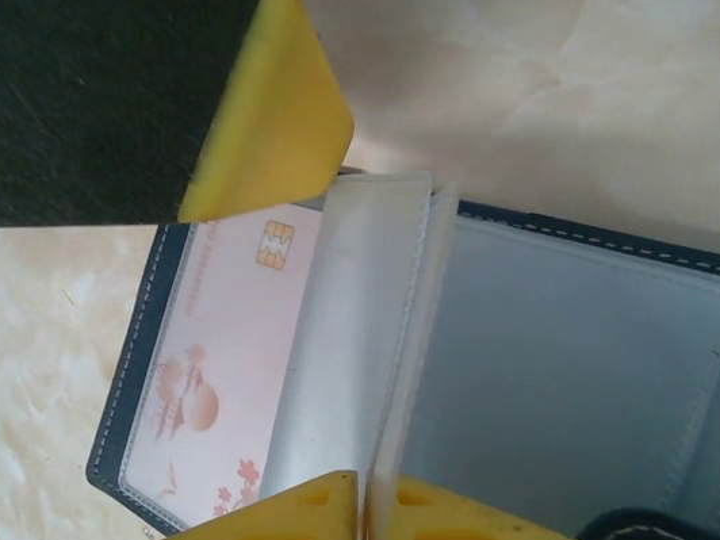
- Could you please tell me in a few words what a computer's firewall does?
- Blocks unwanted network traffic
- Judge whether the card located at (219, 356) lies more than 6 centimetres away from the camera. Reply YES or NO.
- YES
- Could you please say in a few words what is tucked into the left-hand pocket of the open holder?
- A pink chip card
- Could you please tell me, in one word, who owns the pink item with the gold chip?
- Unknown
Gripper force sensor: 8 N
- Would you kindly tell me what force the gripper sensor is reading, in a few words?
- 8 N
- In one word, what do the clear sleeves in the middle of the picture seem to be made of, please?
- Plastic
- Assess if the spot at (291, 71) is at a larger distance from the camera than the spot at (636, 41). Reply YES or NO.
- NO
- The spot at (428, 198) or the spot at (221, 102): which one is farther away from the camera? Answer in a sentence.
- I'd go with the spot at (428, 198).
